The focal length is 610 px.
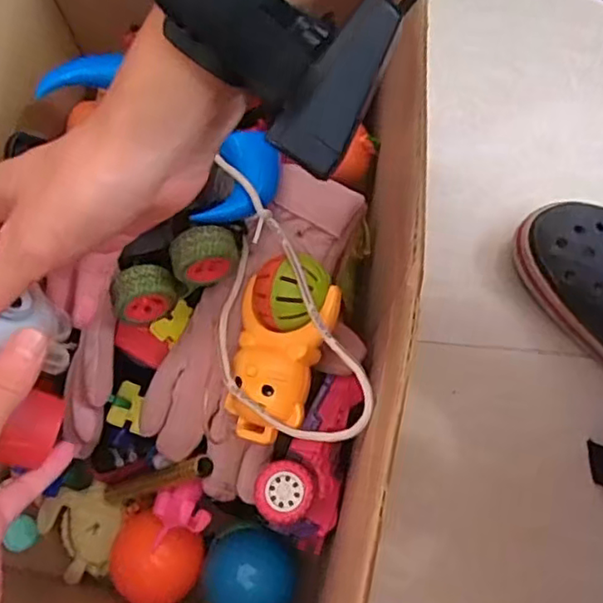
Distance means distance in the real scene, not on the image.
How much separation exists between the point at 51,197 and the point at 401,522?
0.38 metres

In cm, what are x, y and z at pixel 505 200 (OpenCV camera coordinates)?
(18.4, -9.1, 54.9)

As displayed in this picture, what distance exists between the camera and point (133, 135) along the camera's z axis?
0.767ft

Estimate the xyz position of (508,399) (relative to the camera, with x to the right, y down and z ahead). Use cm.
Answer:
(17.2, 8.2, 50.5)

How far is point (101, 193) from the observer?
9.52 inches

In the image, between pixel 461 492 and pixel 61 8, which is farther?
pixel 461 492

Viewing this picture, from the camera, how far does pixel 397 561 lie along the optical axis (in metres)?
0.48

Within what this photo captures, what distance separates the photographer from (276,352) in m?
0.35

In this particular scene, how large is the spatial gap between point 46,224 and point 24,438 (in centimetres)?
12.3

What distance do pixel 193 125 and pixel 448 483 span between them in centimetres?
37.5

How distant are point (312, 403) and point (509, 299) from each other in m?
0.23

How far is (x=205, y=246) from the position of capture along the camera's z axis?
0.34 metres

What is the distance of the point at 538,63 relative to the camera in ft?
1.90

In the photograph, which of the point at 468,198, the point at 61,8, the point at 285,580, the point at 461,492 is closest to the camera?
the point at 285,580

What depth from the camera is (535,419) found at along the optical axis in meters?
0.50

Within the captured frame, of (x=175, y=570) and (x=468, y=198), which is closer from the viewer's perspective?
(x=175, y=570)

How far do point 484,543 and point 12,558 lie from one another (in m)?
0.37

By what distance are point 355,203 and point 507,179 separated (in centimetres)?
21.7

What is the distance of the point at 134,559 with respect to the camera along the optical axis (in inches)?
16.42

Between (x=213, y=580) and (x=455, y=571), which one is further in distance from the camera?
(x=455, y=571)

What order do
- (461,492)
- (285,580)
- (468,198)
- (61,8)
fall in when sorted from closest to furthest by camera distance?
(285,580)
(61,8)
(461,492)
(468,198)

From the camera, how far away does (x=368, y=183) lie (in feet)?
1.51

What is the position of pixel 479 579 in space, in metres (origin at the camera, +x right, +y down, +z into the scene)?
(0.139, 0.217, 0.476)
